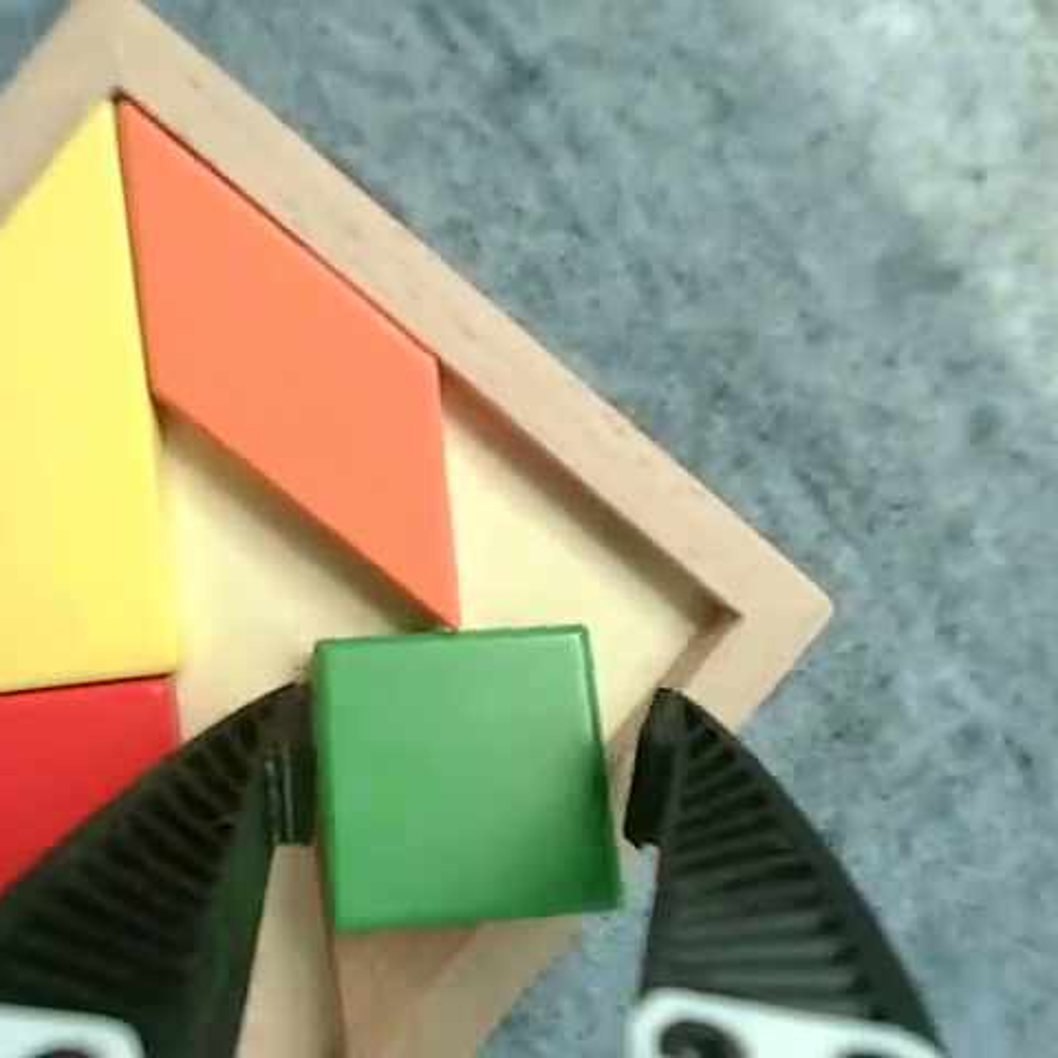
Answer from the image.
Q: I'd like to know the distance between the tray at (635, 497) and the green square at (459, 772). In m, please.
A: 0.042
